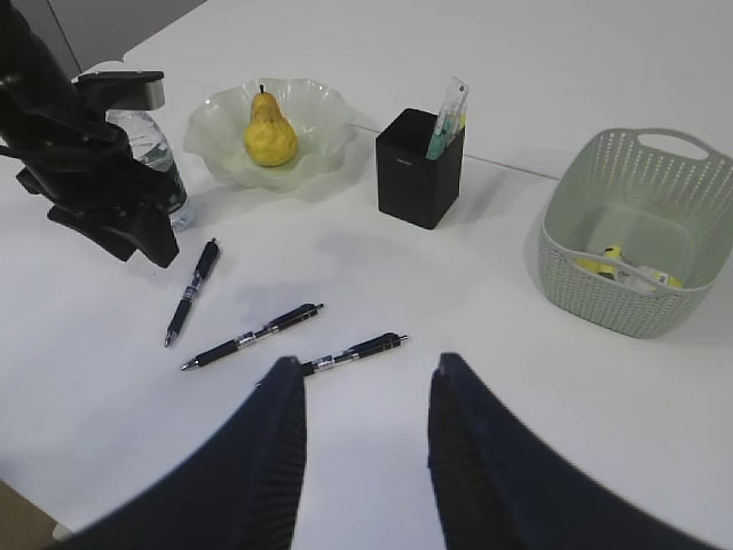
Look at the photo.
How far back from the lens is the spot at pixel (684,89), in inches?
About 31.4 inches from the camera.
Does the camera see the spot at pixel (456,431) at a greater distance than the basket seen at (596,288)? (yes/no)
No
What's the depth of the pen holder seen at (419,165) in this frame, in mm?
Approximately 586 millimeters.
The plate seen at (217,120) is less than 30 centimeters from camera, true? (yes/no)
No
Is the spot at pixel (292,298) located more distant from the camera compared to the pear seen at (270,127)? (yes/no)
No
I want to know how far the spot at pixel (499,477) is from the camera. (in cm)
Maybe 7.4 centimeters.
